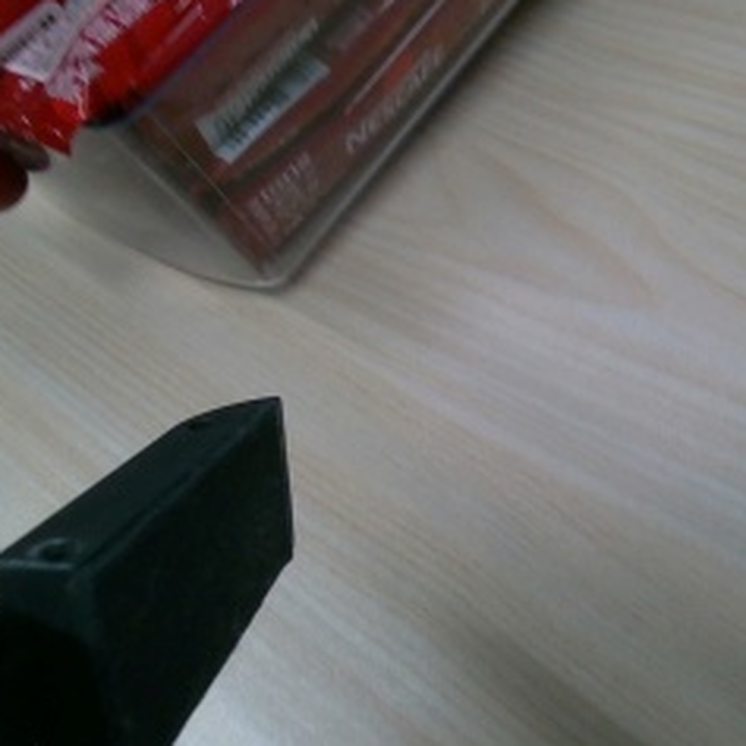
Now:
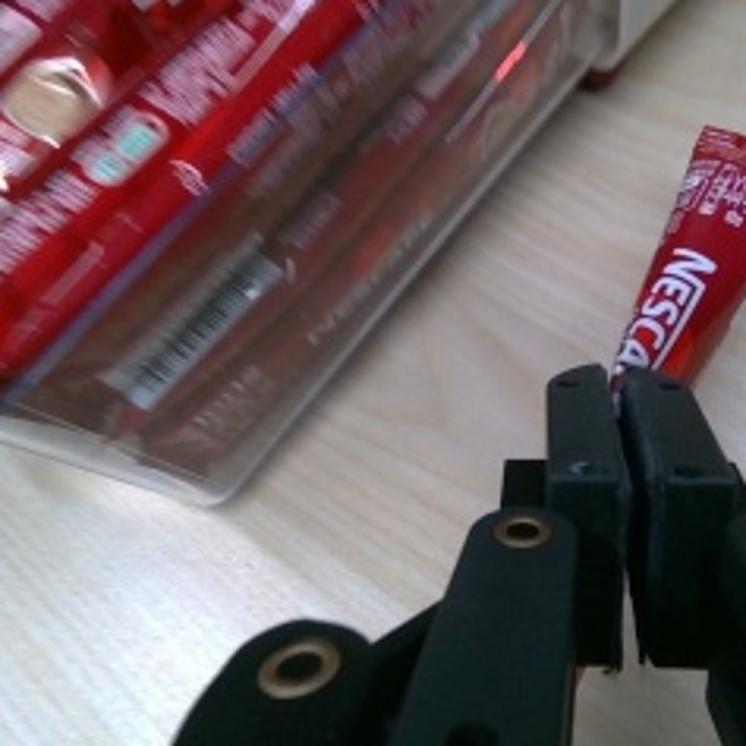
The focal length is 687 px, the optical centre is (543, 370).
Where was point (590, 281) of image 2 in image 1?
[575, 117]
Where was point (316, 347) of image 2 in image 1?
[351, 157]
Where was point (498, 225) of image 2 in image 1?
[495, 80]
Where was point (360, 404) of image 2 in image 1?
[388, 215]
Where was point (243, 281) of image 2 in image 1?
[298, 71]
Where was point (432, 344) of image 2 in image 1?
[445, 169]
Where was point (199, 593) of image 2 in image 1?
[264, 357]
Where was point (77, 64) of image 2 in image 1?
out of view
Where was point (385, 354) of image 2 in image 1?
[406, 178]
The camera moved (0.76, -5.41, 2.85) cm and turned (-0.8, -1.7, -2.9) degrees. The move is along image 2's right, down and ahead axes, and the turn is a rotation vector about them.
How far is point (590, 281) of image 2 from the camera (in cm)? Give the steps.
Same point in image 1: (575, 117)
Lens distortion: small
Without the rotation = (575, 117) rotated by (0.8, 1.7, 2.9) degrees = (609, 108)
Disparity in y = 108 - 281 = -173 px
Pixels from centre = 108 - 370 = -262 px
Depth = (focal length * move down - pixels from centre * move ahead) / disparity = (687 * (-5.41) - (-262) * 2.85) / (-173) = (-3716.67 - (-746.7)) / (-173) = -2969.97 / (-173) = 17.2 cm
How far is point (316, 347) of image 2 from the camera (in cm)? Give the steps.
Same point in image 1: (351, 157)
Lens distortion: small
Without the rotation = (351, 157) rotated by (0.8, 1.7, 2.9) degrees = (383, 139)
Disparity in y = 139 - 347 = -208 px
Pixels from centre = 139 - 370 = -231 px
Depth = (focal length * move down - pixels from centre * move ahead) / disparity = (687 * (-5.41) - (-231) * 2.85) / (-208) = (-3716.67 - (-658.35)) / (-208) = -3058.32 / (-208) = 14.7 cm
